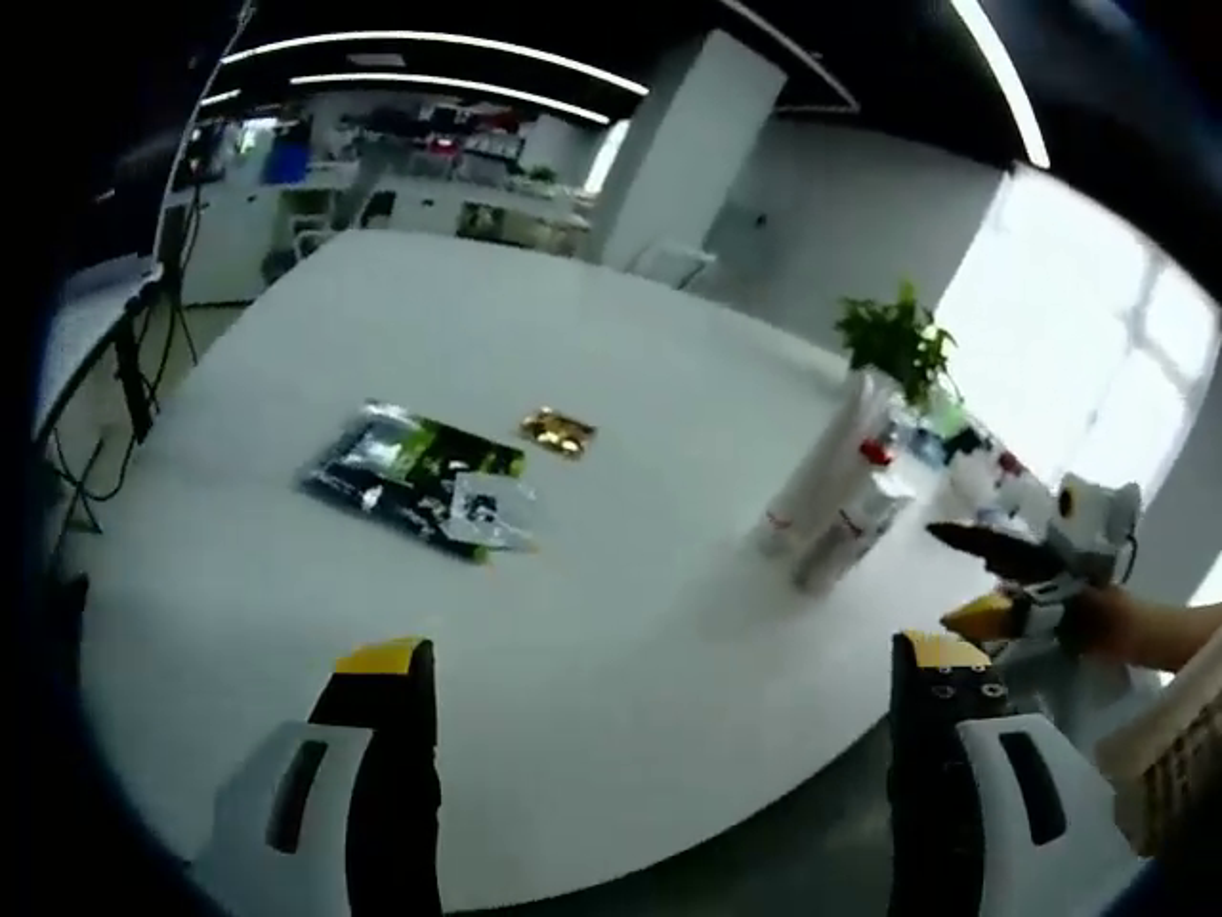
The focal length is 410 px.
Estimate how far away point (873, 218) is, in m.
2.128
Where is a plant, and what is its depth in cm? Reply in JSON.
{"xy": [892, 339], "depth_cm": 88.7}
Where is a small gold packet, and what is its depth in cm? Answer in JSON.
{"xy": [548, 428], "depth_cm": 37.0}
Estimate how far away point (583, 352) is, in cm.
54.1
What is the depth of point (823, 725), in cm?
23.0
